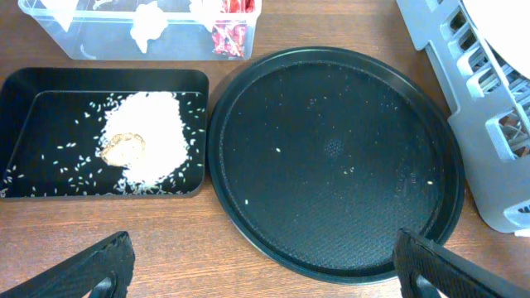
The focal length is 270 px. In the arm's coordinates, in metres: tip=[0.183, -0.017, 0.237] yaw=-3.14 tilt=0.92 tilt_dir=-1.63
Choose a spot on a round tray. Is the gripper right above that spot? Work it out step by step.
Round tray: pixel (332, 157)
Where the gripper would land: (248, 271)
Gap right in the picture: about 0.117 m
Gap up in the picture: about 0.153 m
Picture right, in the arm's axes = (cos(yaw), sin(yaw)) = (cos(-3.14), sin(-3.14)) = (-1.000, -0.002)
Picture up, in the arm's axes = (-sin(yaw), cos(yaw)) = (0.002, -1.000)
Move = gap right * picture right + gap up * picture up = 0.117 * (-1.000, -0.002) + 0.153 * (0.002, -1.000) = (-0.117, -0.153) m
Goal = tip + move = (0.183, -0.017) + (-0.117, -0.153) = (0.066, -0.170) m
Length of the move = sqrt((-0.117)^2 + (-0.153)^2) = 0.193 m
Lined up (within 0.02 m)? 0.193 >= 0.02, so no
